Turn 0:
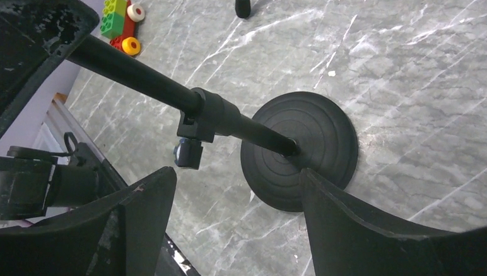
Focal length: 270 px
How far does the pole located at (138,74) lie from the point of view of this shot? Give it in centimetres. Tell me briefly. About 11.4 centimeters.
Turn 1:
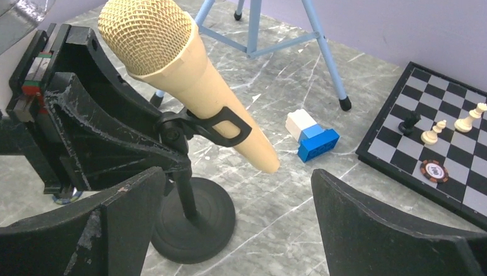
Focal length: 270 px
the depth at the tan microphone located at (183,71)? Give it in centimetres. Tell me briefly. Somewhere near 15.5 centimeters.
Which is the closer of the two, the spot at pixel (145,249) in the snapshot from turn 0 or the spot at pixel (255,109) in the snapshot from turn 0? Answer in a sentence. The spot at pixel (145,249) in the snapshot from turn 0 is in front.
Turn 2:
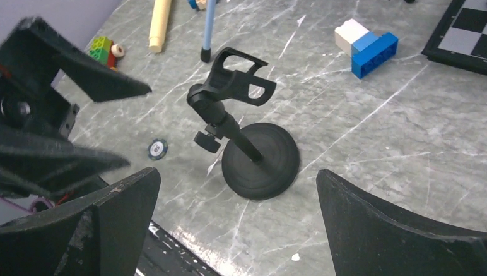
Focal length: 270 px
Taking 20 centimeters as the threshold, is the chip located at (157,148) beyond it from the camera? Yes
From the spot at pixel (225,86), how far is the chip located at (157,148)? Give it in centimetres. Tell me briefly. Best guess: 29.6 centimeters.
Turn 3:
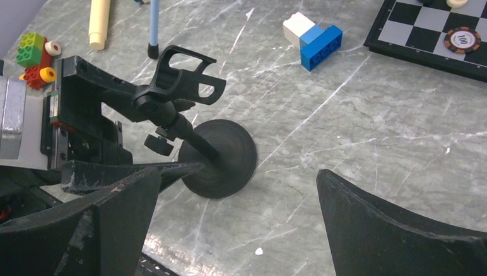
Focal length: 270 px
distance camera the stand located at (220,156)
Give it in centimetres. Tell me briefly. Approximately 38.3 centimeters.
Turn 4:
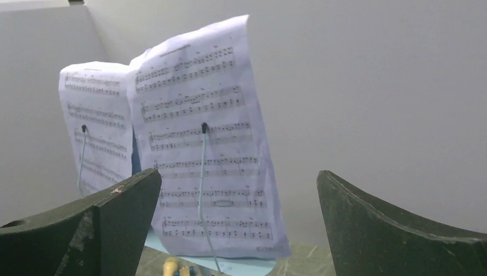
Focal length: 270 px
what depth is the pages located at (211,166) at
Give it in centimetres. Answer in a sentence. The pages located at (211,166) sit about 34.9 centimeters away.
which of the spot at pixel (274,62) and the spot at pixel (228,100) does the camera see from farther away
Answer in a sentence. The spot at pixel (274,62) is deeper.
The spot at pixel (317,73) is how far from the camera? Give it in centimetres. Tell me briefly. About 68.5 centimeters.
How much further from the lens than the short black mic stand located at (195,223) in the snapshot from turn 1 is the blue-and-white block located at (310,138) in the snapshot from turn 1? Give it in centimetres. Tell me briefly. 7.5 centimeters, approximately.
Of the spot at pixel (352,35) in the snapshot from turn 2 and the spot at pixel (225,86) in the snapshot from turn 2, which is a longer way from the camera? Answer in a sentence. I think the spot at pixel (352,35) in the snapshot from turn 2.
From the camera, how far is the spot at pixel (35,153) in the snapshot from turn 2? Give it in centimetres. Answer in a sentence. It's roughly 21.4 centimeters from the lens.
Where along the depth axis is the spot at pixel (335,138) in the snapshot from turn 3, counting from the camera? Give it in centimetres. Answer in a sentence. It's 36.8 centimeters away.
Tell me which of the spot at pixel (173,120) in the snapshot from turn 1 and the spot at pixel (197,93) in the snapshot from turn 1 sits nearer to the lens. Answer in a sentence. It looks like the spot at pixel (197,93) in the snapshot from turn 1 is nearer.
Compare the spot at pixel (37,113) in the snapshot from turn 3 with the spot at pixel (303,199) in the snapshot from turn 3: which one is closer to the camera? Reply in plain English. The spot at pixel (37,113) in the snapshot from turn 3, it seems.
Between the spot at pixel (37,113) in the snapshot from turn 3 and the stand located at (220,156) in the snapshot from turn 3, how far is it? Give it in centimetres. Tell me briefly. 21.9 centimeters or so.
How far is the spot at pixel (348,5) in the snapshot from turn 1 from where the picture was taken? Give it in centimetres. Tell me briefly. Approximately 60.1 centimeters.
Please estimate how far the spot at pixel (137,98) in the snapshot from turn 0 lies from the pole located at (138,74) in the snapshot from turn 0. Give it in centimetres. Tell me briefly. About 34.9 centimeters.
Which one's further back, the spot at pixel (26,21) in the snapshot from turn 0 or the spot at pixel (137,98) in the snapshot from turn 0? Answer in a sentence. The spot at pixel (137,98) in the snapshot from turn 0 is the farther one.
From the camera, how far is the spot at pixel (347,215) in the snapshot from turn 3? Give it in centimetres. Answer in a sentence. The camera is 10.4 centimeters from the spot at pixel (347,215) in the snapshot from turn 3.
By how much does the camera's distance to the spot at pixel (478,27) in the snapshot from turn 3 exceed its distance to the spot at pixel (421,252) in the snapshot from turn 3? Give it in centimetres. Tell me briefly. Approximately 29.3 centimeters.
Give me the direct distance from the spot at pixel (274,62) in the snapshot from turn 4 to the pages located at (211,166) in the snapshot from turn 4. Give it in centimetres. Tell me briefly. Best guess: 45.6 centimeters.
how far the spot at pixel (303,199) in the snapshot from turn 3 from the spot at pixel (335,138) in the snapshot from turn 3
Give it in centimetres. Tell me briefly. Approximately 9.3 centimeters.
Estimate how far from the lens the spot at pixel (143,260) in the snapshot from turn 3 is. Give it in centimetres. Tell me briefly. 37.1 centimeters or so.
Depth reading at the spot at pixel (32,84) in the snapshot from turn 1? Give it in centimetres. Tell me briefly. Somewhere near 14.1 centimeters.
